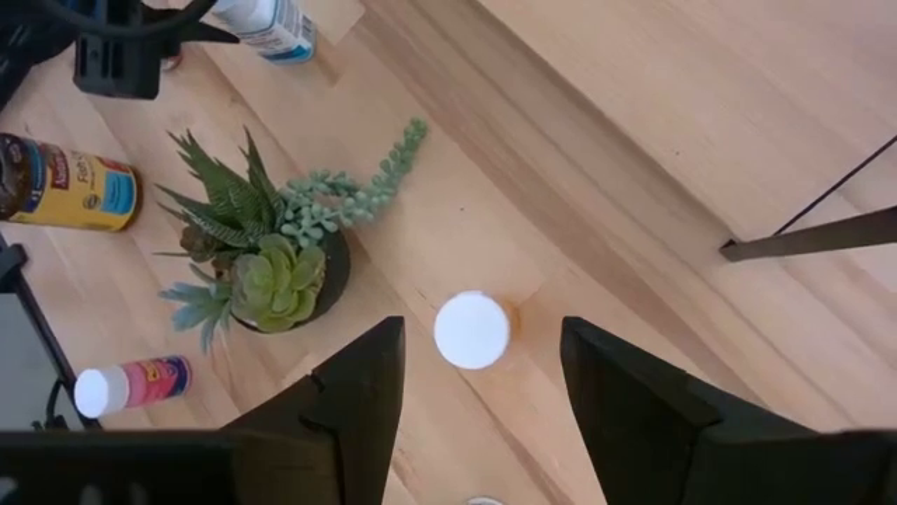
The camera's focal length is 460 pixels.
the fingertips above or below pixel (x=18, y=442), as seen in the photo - Above.
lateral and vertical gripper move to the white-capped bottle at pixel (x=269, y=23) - 14.8 centimetres to the left, 10.2 centimetres up.
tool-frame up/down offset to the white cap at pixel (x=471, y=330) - 8.0 centimetres down.
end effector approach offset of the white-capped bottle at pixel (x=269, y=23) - 29.5 centimetres.
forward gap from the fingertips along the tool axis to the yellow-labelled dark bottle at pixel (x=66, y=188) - 28.7 centimetres.
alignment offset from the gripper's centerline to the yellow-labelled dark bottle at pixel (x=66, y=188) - 33.9 centimetres to the left, 2.6 centimetres down.
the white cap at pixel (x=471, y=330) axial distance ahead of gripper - 14.1 centimetres.
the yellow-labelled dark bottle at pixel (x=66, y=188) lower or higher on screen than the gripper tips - Higher.
